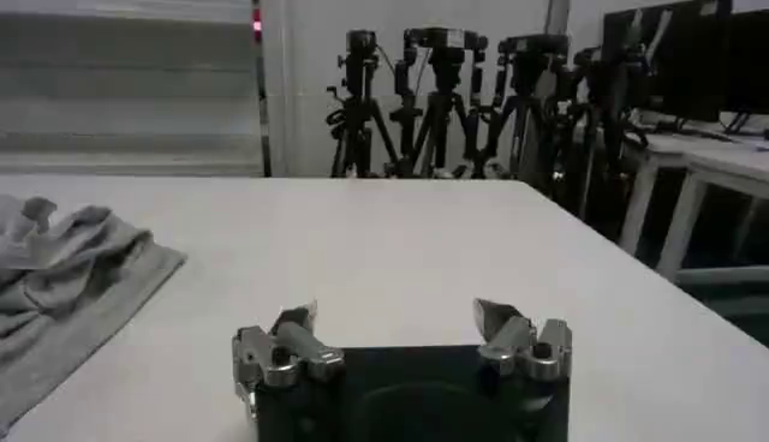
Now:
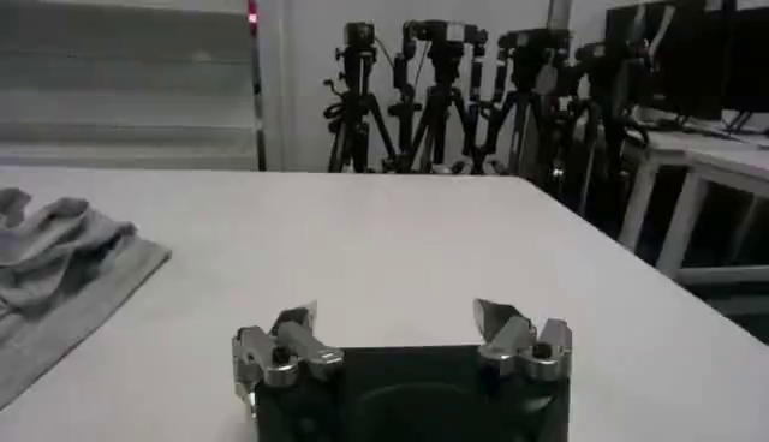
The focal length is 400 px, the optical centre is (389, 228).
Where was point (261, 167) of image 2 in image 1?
[266, 173]
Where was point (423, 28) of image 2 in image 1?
[424, 35]
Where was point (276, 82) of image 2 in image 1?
[280, 89]
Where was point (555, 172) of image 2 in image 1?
[555, 175]
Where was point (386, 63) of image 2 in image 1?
[387, 69]
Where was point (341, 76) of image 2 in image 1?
[344, 83]
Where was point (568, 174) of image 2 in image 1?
[568, 177]
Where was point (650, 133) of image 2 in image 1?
[649, 136]
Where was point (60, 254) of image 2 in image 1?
[85, 258]
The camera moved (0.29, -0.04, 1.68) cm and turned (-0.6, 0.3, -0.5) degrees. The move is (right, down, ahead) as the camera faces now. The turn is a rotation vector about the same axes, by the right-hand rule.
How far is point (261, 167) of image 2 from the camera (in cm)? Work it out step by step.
In image 1: (266, 173)
Lens distortion: small
Without the rotation = (266, 173) rotated by (0.6, -0.3, 0.5) degrees = (264, 168)
Shift in x = 264 - 261 = 3 px, too small to triangulate
Estimated depth ≈ 91.6 cm
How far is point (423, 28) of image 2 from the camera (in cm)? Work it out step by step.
In image 1: (424, 35)
Lens distortion: small
Without the rotation = (424, 35) rotated by (0.6, -0.3, 0.5) degrees = (424, 30)
Shift in y = 30 - 28 = 2 px, too small to triangulate
Estimated depth ≈ 109.9 cm
